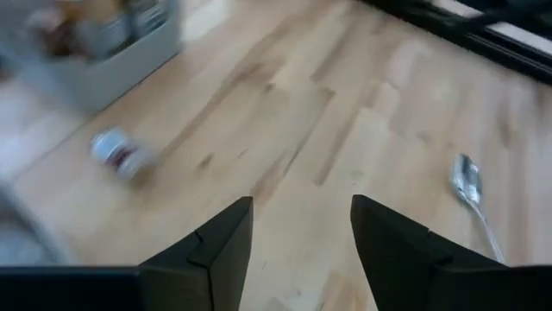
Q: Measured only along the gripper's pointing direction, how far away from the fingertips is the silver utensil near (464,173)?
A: 22.7 centimeters ahead.
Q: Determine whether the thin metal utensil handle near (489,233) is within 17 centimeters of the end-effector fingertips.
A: No
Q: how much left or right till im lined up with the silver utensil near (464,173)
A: It comes to 22.4 centimeters right.
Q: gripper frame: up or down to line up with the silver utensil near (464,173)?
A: It's down.
